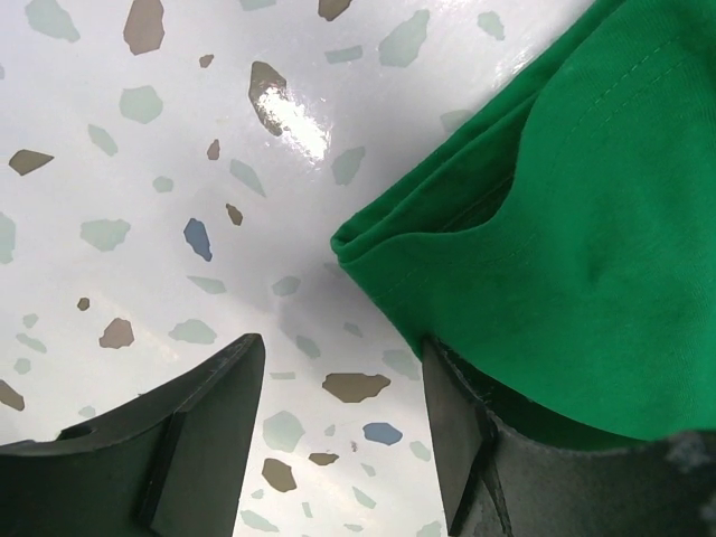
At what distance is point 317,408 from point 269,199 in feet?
0.288

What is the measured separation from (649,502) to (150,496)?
2.71 inches

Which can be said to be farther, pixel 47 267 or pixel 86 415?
pixel 86 415

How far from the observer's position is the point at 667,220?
12.7cm

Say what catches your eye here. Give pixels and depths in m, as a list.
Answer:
- folded green hem (582, 224): 0.131 m

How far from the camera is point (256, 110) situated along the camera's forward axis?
0.437 ft

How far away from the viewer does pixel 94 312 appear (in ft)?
0.581

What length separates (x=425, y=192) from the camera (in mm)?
130

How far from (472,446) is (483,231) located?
67 millimetres

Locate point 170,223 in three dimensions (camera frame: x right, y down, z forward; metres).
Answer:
(-0.069, -0.017, 0.154)

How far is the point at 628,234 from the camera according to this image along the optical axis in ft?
0.430

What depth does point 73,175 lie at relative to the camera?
0.152 metres

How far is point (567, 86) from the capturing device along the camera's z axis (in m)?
0.111

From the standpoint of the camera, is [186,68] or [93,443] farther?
[186,68]

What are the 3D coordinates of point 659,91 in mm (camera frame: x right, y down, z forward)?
(77, -47, 112)

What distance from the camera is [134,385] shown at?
190mm

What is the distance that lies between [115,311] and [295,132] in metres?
0.107
